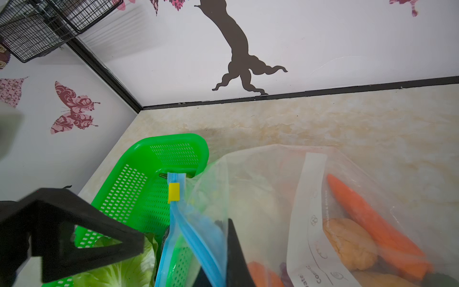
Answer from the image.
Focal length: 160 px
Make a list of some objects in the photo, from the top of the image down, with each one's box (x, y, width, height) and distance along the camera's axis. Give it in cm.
1. green plastic basket: [43, 134, 166, 153], 42.4 cm
2. orange carrot: [327, 174, 105, 107], 18.7 cm
3. brown potato: [323, 218, 55, 53], 19.3 cm
4. green lettuce: [73, 234, 85, 53], 27.2 cm

